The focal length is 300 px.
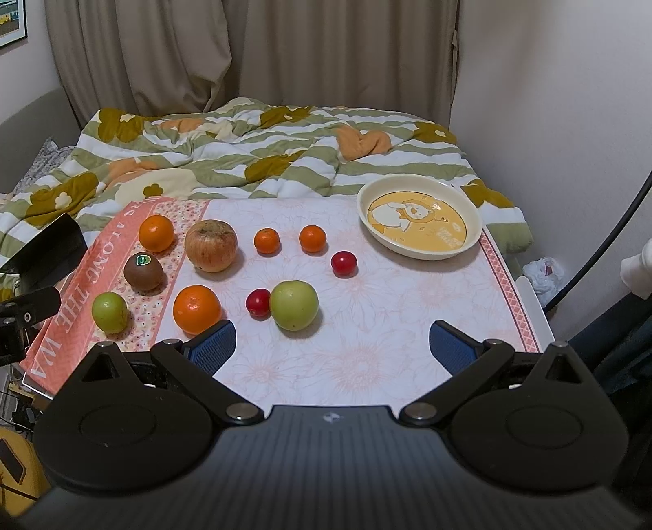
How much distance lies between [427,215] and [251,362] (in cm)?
35.1

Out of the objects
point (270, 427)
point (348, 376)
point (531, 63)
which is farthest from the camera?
point (531, 63)

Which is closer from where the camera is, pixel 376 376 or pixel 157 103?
pixel 376 376

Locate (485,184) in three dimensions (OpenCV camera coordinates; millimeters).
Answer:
(652, -279, 1140)

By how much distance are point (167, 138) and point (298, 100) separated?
739mm

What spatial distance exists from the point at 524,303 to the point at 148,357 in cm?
40.7

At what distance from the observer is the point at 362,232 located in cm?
45.6

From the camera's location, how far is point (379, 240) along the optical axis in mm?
419

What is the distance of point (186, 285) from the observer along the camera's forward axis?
37.6 centimetres

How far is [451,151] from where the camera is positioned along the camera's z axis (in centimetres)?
102.4

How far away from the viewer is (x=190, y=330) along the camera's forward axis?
0.31 metres

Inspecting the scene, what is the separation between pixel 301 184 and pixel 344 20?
969 mm

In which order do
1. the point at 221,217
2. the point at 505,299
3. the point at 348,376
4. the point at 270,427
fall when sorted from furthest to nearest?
the point at 221,217
the point at 505,299
the point at 348,376
the point at 270,427

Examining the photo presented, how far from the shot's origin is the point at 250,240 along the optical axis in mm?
440

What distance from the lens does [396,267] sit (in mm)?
408

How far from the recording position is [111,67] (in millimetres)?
1057

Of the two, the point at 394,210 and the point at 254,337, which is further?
the point at 394,210

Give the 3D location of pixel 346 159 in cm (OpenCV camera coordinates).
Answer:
(5.4, -30.2, 98.4)

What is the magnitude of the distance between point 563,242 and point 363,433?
3.111ft

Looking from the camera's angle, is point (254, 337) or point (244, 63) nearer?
point (254, 337)

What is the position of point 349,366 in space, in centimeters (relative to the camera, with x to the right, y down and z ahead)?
(2.1, 12.3, 30.6)

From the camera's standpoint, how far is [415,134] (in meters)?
1.12

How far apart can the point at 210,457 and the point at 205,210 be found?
498 mm
